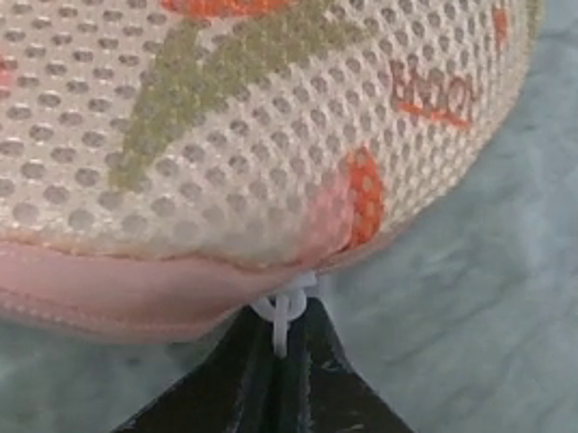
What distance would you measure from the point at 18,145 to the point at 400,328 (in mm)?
95

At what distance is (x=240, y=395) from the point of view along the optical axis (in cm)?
9.6

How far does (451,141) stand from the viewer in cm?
11.5

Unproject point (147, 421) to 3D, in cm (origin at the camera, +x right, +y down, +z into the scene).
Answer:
(-1.5, 2.2, 9.0)

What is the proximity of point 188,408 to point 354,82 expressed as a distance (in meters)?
0.044

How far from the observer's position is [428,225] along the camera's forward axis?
174mm

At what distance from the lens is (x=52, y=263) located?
0.094 meters

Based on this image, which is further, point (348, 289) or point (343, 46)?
point (348, 289)

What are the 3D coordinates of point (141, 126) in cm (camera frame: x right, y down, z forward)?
(-1.7, -1.0, 9.6)

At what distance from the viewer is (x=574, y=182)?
190 millimetres

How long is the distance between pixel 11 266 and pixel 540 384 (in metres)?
0.122

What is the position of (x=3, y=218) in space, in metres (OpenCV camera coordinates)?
(-0.030, 0.000, 0.091)

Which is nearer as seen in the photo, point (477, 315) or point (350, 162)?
point (350, 162)

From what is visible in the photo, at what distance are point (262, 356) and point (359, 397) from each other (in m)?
0.018

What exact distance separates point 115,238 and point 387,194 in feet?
0.116

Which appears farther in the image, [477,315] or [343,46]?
[477,315]

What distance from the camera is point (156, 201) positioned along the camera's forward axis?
0.307 ft

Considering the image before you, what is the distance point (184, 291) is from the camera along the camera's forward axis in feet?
0.329

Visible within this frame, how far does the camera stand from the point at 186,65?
0.327 feet

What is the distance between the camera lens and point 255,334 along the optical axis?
0.121 metres
